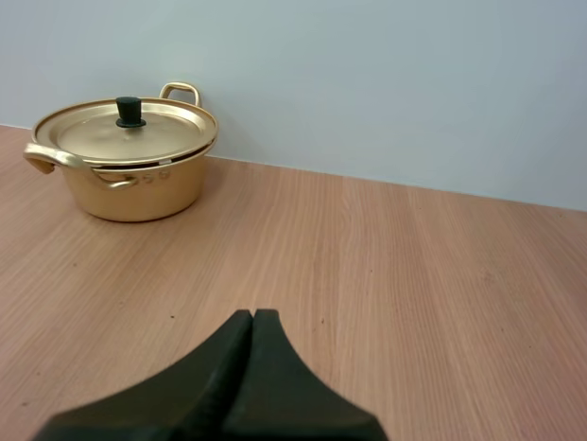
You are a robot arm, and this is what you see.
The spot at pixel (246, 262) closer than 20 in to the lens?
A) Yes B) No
A
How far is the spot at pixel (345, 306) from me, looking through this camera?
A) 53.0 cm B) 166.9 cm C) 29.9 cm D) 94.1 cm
C
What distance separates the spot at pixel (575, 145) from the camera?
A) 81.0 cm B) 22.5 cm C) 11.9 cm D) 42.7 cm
D
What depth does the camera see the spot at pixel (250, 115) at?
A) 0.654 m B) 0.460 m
B
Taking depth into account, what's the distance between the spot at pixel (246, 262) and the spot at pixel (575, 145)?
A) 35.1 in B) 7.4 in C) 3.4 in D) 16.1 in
D
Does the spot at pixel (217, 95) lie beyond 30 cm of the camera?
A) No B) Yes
B
